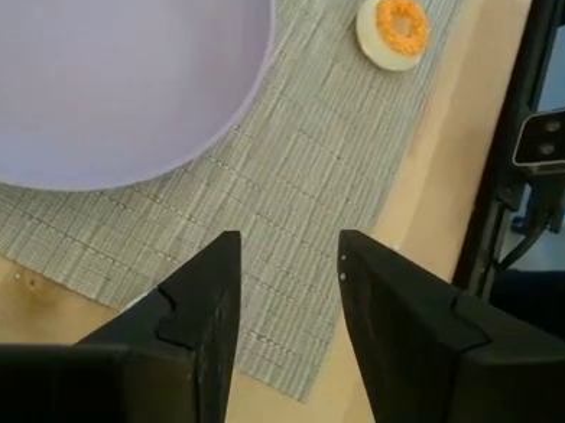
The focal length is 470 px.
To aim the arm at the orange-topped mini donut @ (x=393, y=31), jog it 0.083 meters right and 0.038 meters up.
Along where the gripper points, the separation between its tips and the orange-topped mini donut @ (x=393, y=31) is 0.187 meters.
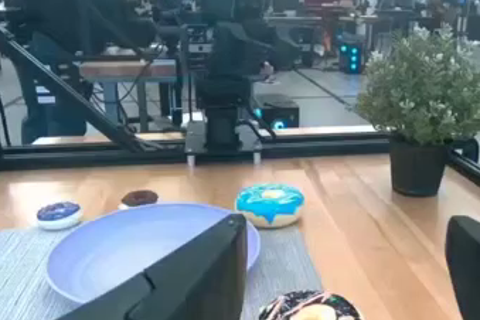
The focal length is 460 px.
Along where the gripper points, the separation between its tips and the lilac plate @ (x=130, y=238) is 0.350 meters.
